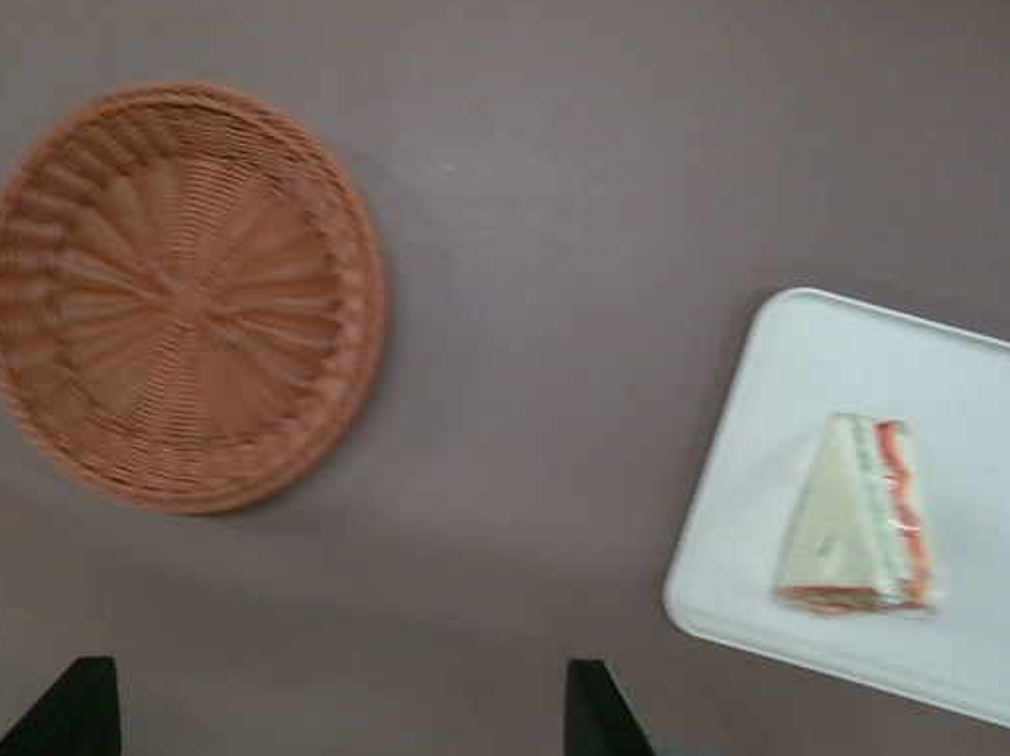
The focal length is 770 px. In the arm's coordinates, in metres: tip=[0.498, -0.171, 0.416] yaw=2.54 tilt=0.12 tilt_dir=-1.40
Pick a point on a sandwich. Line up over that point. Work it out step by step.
Sandwich: pixel (857, 518)
Spot straight below the gripper: (433, 451)
Error right in the image: about 0.275 m
Error up in the image: about -0.037 m
Image right, in the arm's axes = (cos(yaw), sin(yaw)) = (cos(2.54), sin(2.54)) = (-0.824, 0.566)
Image up, in the arm's axes = (-sin(yaw), cos(yaw)) = (-0.566, -0.824)
Move = error right * image right + error up * image up = 0.275 * (-0.824, 0.566) + (-0.037) * (-0.566, -0.824) = (-0.206, 0.186) m
Target = tip + move = (0.498, -0.171) + (-0.206, 0.186) = (0.292, 0.015) m
Length of the move = sqrt((-0.206)^2 + 0.186^2) = 0.278 m
Already lined up (within 0.02 m)? 0.278 >= 0.02, so no
